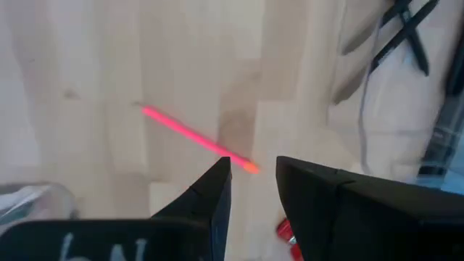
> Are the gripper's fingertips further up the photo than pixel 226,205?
Yes.
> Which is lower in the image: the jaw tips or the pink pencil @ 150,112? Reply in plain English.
The jaw tips are lower in the image.
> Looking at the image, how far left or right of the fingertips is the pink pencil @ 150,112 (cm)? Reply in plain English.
The side offset from the fingertips to the pink pencil @ 150,112 works out to 11.1 centimetres to the left.
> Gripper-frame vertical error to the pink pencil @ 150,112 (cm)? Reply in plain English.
For the arm to point straight at the pink pencil @ 150,112, its up/down shift in the gripper's frame is 2.6 centimetres down.
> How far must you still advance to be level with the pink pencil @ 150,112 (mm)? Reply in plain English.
The fingertips would draw level with the pink pencil @ 150,112 after a forward move of 189 millimetres.
